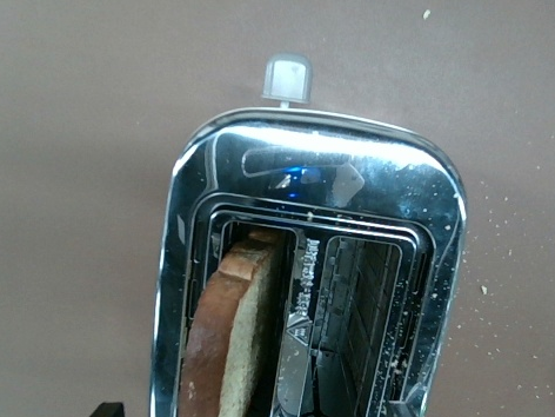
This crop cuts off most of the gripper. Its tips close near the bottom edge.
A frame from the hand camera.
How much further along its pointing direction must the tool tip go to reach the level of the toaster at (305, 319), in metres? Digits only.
0.070
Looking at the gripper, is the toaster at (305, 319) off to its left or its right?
right
